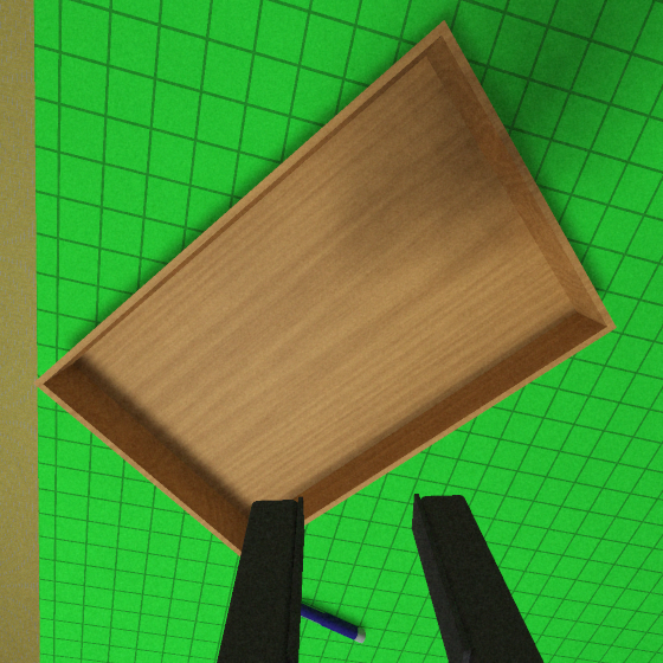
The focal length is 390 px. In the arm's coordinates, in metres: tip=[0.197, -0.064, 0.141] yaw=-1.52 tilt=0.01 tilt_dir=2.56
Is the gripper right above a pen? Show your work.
Pen: at (332, 623)
Going straight down, the gripper lands at: (340, 347)
Offset right in the picture: about -0.008 m
Offset up in the picture: about -0.244 m
Picture right, in the arm's axes = (cos(yaw), sin(yaw)) = (cos(-1.52), sin(-1.52)) = (0.051, -0.999)
Picture up, in the arm's axes = (-sin(yaw), cos(yaw)) = (0.999, 0.051)
Move = offset right * picture right + offset up * picture up = -0.008 * (0.051, -0.999) + (-0.244) * (0.999, 0.051) = (-0.244, -0.004) m
Goal = tip + move = (0.197, -0.064) + (-0.244, -0.004) = (-0.047, -0.068) m
Length of the move = sqrt((-0.244)^2 + (-0.004)^2) = 0.244 m
Lined up (within 0.02 m)? 0.244 >= 0.02, so no
